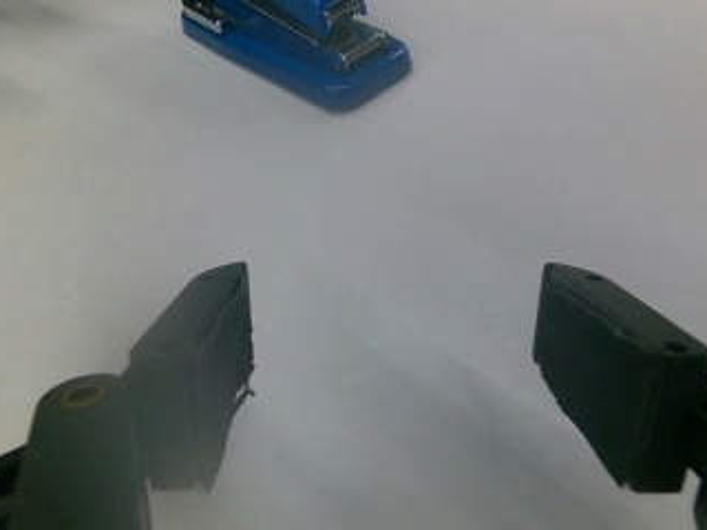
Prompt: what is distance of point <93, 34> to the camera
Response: I'd estimate 27.3 cm.

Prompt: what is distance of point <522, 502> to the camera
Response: I'd estimate 11.2 cm.

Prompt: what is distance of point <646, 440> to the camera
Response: I'd estimate 6.8 cm.

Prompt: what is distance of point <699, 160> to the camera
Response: I'd estimate 16.9 cm.

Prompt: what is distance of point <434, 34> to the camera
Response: I'd estimate 23.5 cm.

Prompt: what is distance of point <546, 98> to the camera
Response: I'd estimate 19.8 cm.

